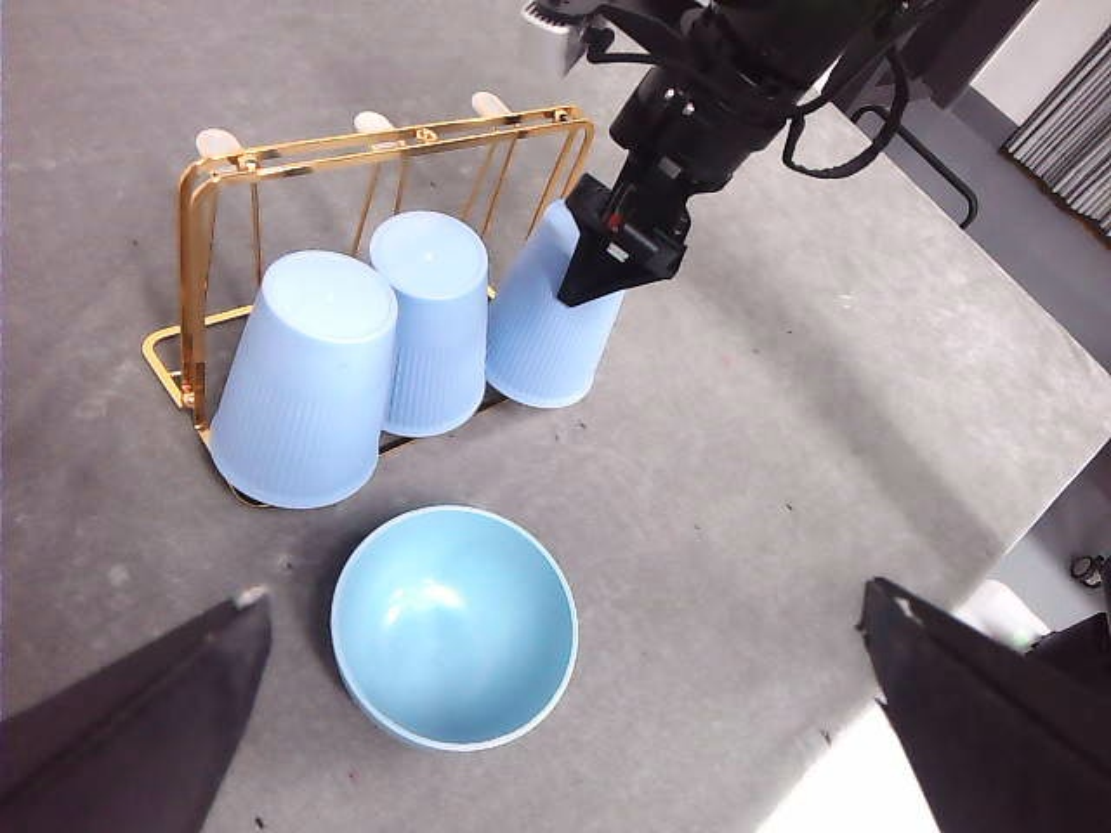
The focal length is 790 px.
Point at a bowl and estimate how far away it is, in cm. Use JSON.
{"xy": [453, 606], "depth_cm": 42.8}
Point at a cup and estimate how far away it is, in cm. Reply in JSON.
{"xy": [309, 380], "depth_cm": 33.9}
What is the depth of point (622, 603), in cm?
48.4
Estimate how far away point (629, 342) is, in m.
0.620
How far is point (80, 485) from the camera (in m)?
0.407
